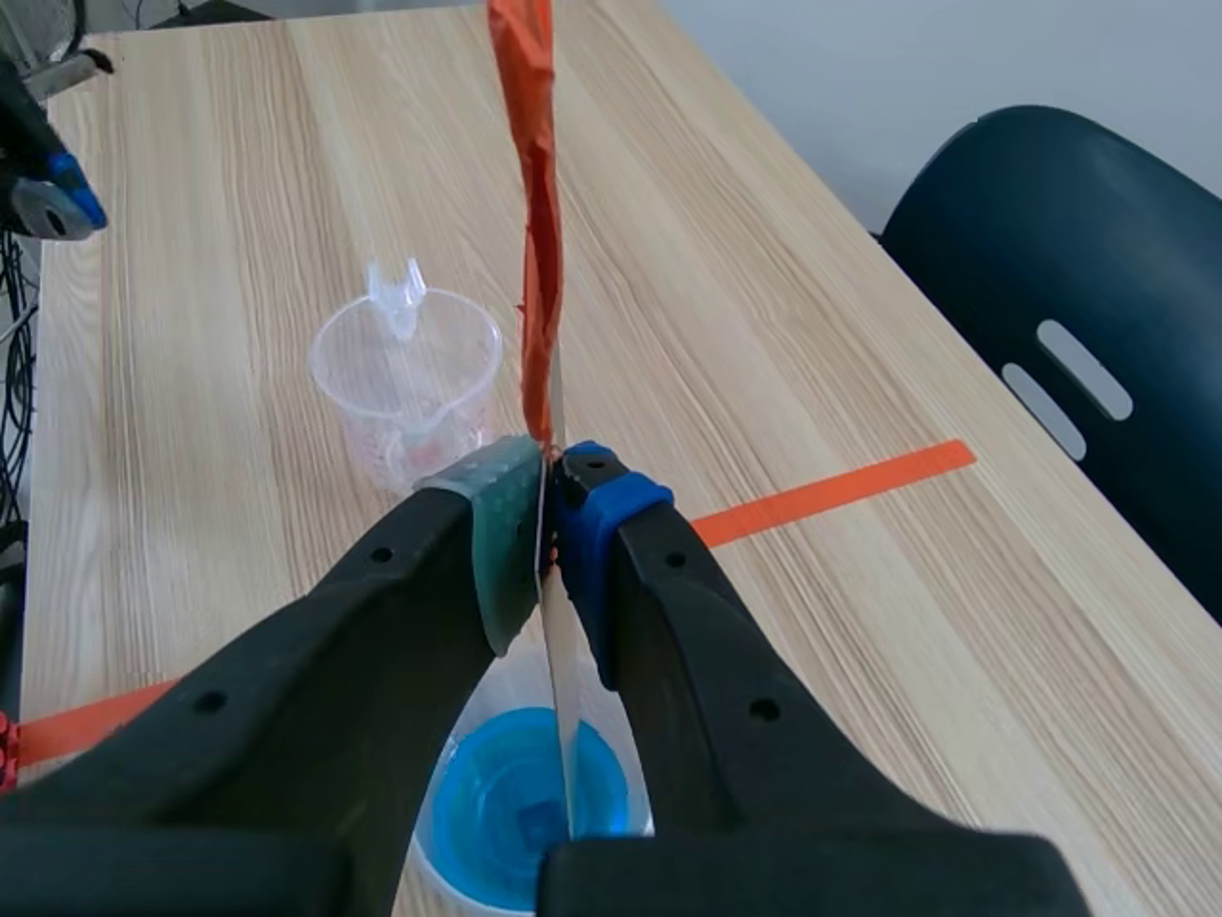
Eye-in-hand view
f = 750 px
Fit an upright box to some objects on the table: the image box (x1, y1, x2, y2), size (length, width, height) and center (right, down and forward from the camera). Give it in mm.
1. clear plastic cup: [309, 260, 502, 495]; [104, 90, 88]; [-106, -35, 413] mm

